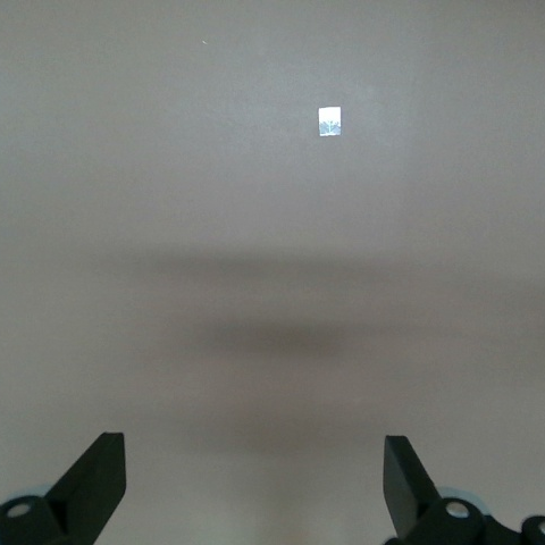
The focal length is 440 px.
1. What distance separates the small pale tag from the camera?
(A) 499 millimeters (B) 1057 millimeters
A
2. Give me the in-plane correction for aiming the gripper at the small pale tag.
(A) right 63 millimeters, then down 209 millimeters (B) right 63 millimeters, then up 209 millimeters (C) left 63 millimeters, then down 209 millimeters (D) left 63 millimeters, then up 209 millimeters
B
